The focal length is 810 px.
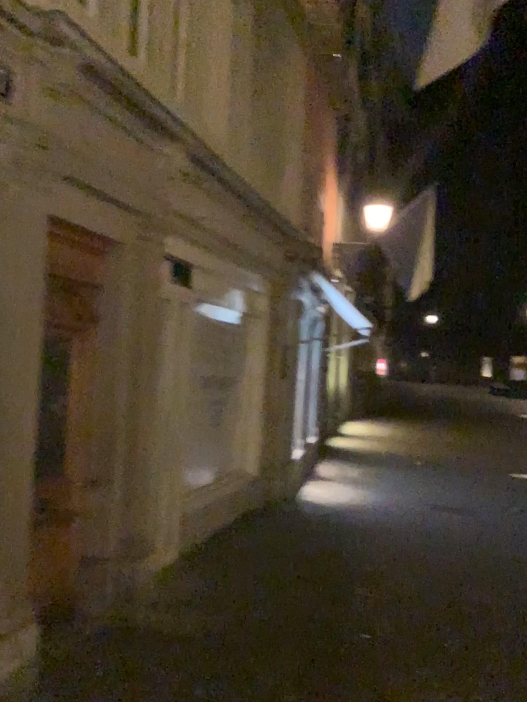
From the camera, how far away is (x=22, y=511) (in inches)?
152

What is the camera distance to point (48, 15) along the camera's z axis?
3594 mm

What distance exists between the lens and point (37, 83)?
3.68 m

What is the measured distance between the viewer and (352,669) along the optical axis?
461cm

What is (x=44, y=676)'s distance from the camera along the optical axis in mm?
4048

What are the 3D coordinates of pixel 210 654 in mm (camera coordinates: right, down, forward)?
(-312, 1779, 4639)

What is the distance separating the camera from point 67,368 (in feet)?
16.1

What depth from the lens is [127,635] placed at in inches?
189

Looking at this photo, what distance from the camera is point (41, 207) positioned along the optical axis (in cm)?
395

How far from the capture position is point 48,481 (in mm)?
4797
